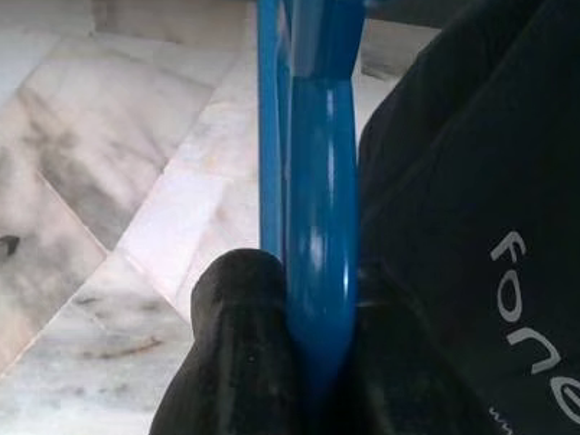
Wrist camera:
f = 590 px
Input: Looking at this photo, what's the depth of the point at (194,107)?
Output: The point at (194,107) sits about 1.027 meters away.
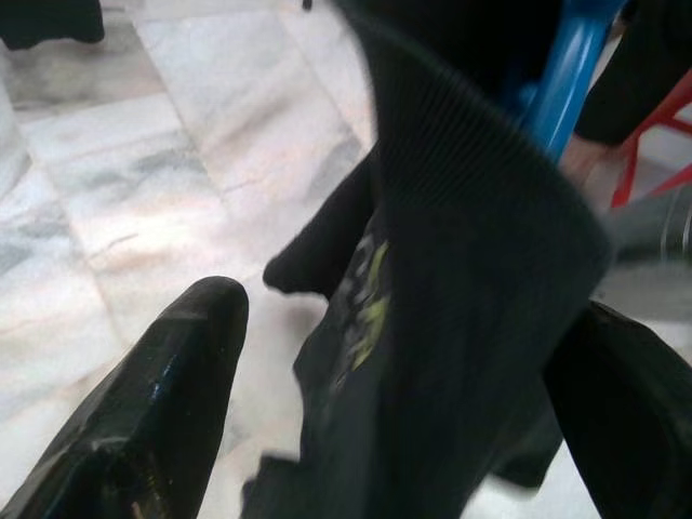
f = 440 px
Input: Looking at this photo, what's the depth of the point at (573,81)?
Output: The point at (573,81) sits about 0.078 meters away.
